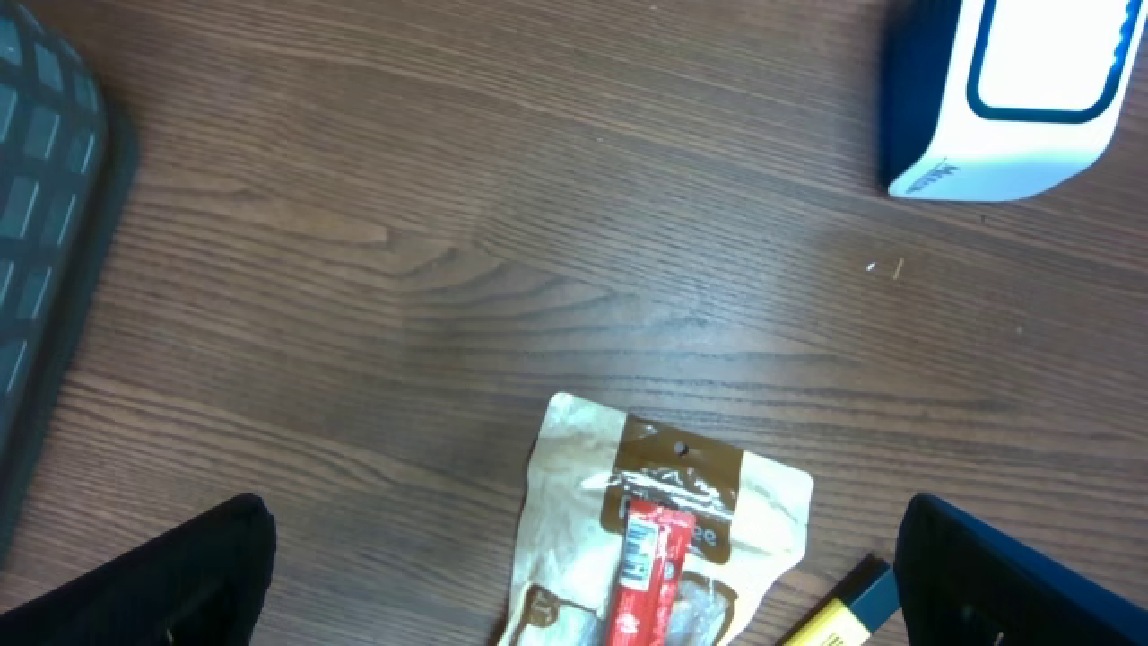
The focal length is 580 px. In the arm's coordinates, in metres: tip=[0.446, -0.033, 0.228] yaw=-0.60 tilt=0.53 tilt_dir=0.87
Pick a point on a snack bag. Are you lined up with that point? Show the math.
Snack bag: pixel (612, 458)
Spot straight below the gripper: (552, 414)
Offset right in the image ≈ 0.032 m
Offset up in the image ≈ -0.023 m
Image right, in the arm's axes = (cos(yaw), sin(yaw)) = (cos(-0.60), sin(-0.60)) = (0.825, -0.565)
Image up, in the arm's axes = (-sin(yaw), cos(yaw)) = (0.565, 0.825)
Move = offset right · image right + offset up · image up = 0.032 · (0.825, -0.565) + (-0.023) · (0.565, 0.825) = (0.013, -0.037) m
New position = tip + move = (0.446, -0.033) + (0.013, -0.037) = (0.459, -0.070) m
Distance to move = √(0.013² + (-0.037)²) = 0.039 m
Lined up (within 0.02 m)? 0.039 ≥ 0.02, so no
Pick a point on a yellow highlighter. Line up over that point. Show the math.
Yellow highlighter: pixel (854, 612)
Spot straight below the gripper: (552, 414)
Offset right in the image ≈ 0.164 m
Offset up in the image ≈ -0.106 m
Image right, in the arm's axes = (cos(yaw), sin(yaw)) = (cos(-0.60), sin(-0.60)) = (0.825, -0.565)
Image up, in the arm's axes = (-sin(yaw), cos(yaw)) = (0.565, 0.825)
Move = offset right · image right + offset up · image up = 0.164 · (0.825, -0.565) + (-0.106) · (0.565, 0.825) = (0.075, -0.180) m
New position = tip + move = (0.446, -0.033) + (0.075, -0.180) = (0.521, -0.213) m
Distance to move = √(0.075² + (-0.180)²) = 0.195 m
Lined up to begin with (within 0.02 m)? 0.195 ≥ 0.02, so no
